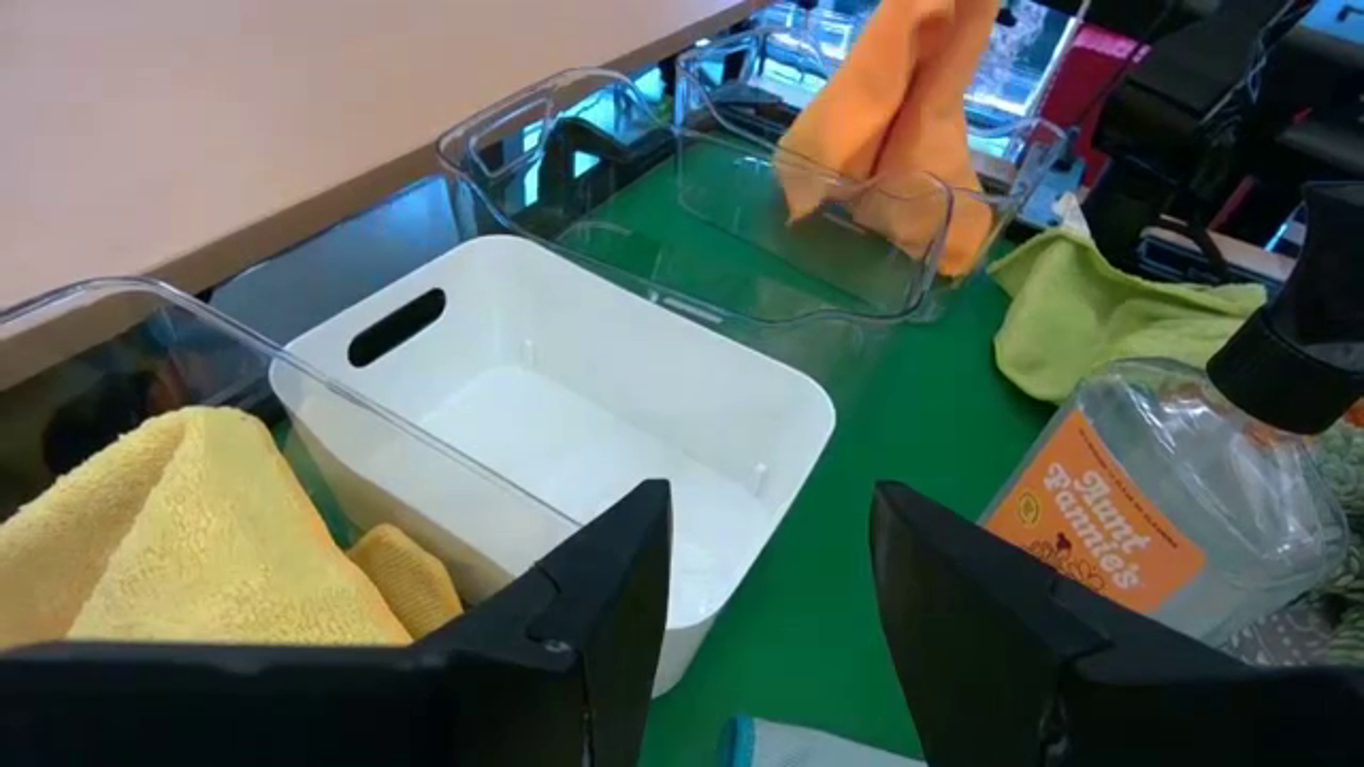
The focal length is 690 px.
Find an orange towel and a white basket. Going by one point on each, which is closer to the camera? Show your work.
Orange towel: at (894, 107), depth ≈ 44.4 cm
White basket: at (576, 448), depth ≈ 35.0 cm
Depths: 35.0 < 44.4
Closer: white basket
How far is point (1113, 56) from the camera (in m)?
0.85
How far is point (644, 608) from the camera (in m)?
0.08
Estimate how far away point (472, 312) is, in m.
0.35
